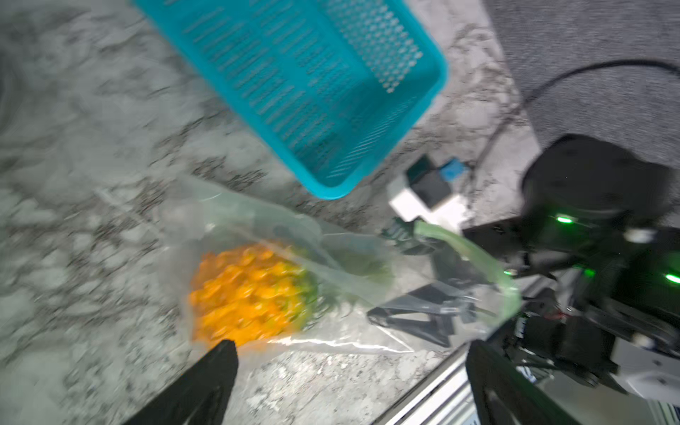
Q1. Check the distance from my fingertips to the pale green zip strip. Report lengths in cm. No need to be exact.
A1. 14 centimeters

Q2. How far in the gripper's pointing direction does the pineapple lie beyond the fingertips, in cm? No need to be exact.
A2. 11 centimeters

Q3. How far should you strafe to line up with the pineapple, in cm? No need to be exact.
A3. Left: 9 centimeters

